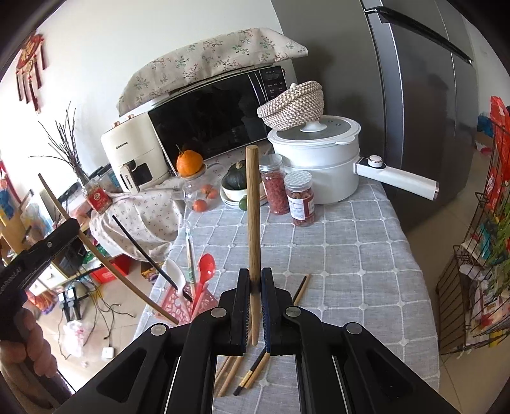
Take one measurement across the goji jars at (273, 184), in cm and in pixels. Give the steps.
Actual size ≈ 15.0 cm
Edges: (269, 154), (278, 214)
Size in the image = √((278 − 269)² + (214 − 154)²) = 61 px
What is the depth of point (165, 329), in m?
0.065
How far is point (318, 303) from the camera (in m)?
0.305
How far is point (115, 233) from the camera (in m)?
0.666
